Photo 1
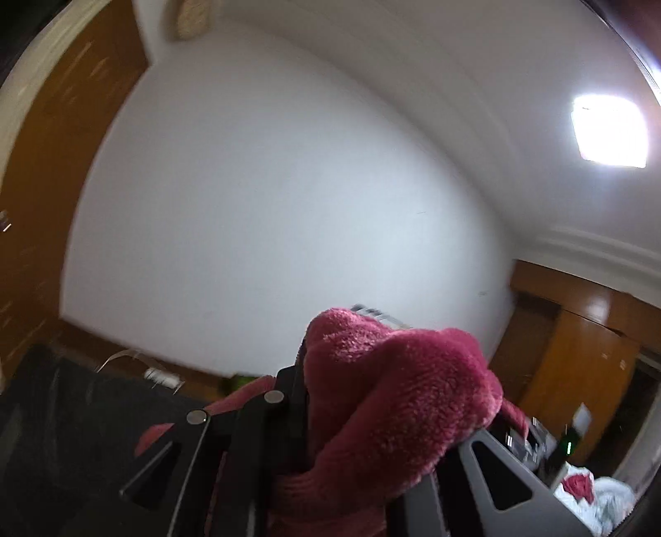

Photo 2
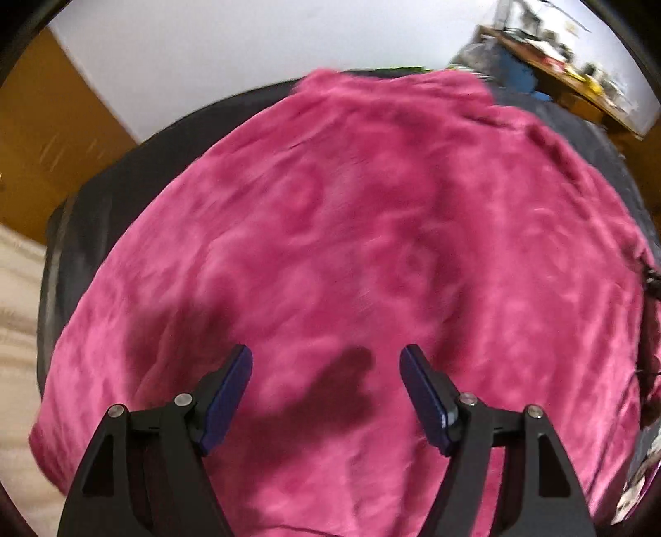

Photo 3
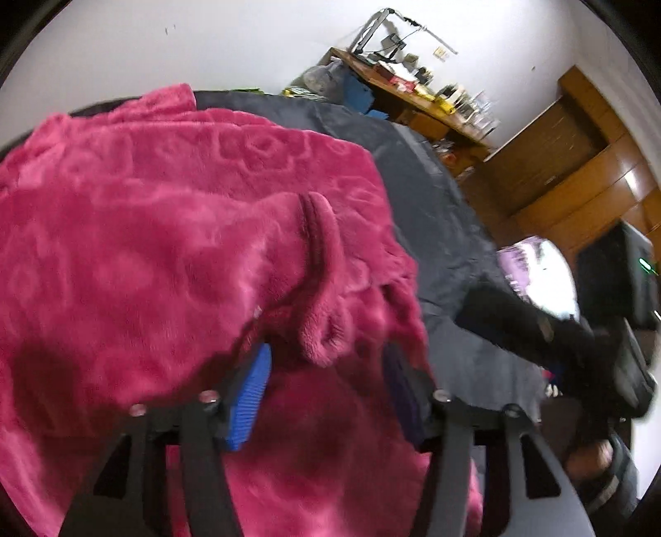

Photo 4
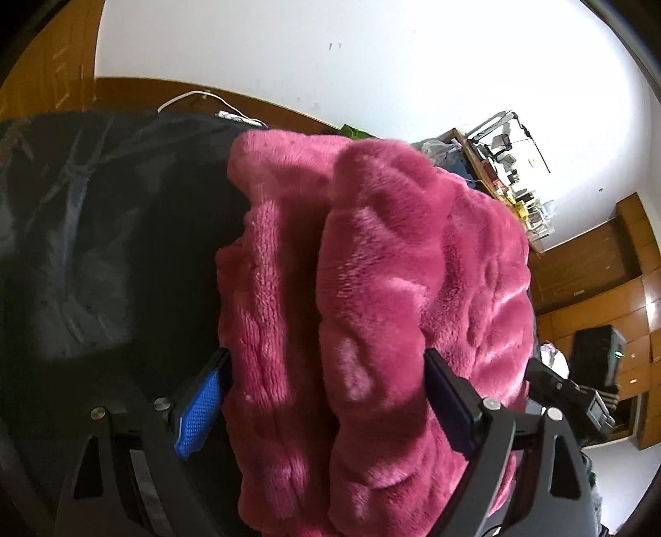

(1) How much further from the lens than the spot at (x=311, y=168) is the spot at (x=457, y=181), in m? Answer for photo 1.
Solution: 0.59
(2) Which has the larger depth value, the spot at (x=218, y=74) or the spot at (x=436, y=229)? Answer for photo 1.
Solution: spot at (x=436, y=229)
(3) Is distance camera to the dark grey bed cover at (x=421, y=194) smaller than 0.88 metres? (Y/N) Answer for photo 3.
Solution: Y
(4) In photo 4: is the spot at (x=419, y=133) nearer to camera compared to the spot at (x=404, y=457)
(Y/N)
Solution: N
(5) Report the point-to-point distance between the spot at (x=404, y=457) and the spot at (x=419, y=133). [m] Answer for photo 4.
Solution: 1.71
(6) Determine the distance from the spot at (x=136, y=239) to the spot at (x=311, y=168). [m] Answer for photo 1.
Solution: 1.33
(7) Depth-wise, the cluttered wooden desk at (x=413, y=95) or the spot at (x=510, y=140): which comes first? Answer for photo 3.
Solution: cluttered wooden desk at (x=413, y=95)
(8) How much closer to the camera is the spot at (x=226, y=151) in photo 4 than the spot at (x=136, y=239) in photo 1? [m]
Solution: 1.13
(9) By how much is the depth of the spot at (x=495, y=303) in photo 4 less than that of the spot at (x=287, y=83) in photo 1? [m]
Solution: 1.34
